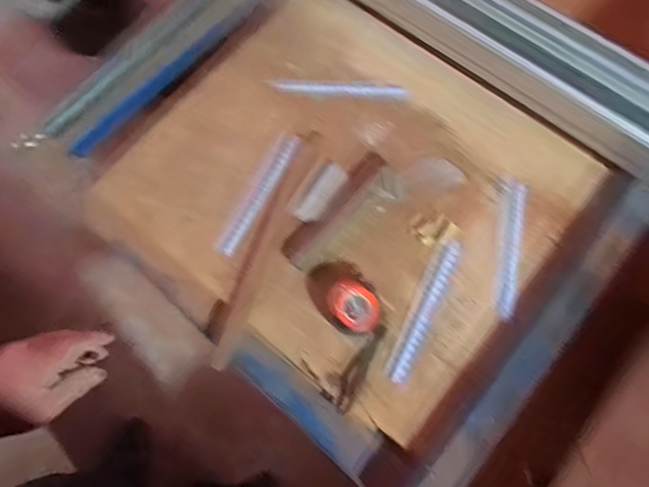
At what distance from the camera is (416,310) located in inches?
23.30

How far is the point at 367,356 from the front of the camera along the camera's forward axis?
0.569 metres

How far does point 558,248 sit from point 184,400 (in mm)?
1119

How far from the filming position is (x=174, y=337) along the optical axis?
4.525ft

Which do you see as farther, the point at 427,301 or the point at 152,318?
the point at 152,318

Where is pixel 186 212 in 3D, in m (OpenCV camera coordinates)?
(-0.186, -0.042, 0.617)

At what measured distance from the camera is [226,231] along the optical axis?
614 millimetres

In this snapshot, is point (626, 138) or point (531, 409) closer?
point (626, 138)

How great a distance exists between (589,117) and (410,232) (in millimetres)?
467

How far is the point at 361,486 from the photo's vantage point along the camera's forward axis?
0.530 metres

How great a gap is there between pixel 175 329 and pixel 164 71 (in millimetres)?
867

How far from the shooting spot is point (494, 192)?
2.145 ft

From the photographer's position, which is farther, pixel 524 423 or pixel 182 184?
pixel 524 423

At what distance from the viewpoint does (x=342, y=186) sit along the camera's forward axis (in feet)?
2.090

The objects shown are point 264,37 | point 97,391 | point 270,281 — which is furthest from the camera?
point 97,391

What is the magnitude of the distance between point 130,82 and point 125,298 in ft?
2.773

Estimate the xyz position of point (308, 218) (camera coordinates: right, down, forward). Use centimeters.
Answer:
(-2.3, -3.3, 62.1)

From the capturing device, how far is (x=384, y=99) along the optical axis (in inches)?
26.92

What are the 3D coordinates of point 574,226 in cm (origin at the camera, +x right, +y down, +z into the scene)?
(31.0, -2.1, 62.8)

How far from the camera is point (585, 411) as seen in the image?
1.306 m

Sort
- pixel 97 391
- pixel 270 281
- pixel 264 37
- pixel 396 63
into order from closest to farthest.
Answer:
pixel 270 281, pixel 264 37, pixel 396 63, pixel 97 391

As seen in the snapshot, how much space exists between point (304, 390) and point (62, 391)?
0.268m

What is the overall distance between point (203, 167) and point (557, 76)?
2.134ft
